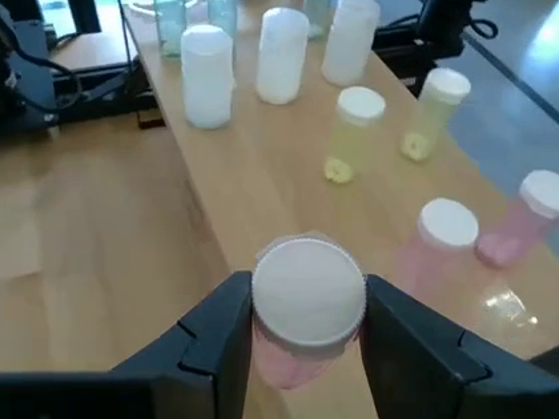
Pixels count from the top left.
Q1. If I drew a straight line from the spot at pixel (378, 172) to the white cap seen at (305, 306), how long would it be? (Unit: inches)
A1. 8.6 inches

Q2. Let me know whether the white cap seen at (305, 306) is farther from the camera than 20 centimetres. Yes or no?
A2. No

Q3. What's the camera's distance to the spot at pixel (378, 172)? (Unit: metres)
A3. 0.298 metres

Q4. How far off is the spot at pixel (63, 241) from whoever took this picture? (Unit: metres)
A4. 0.402 metres

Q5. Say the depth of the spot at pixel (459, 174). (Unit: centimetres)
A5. 30.5 centimetres

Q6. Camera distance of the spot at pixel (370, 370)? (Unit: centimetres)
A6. 9.4 centimetres

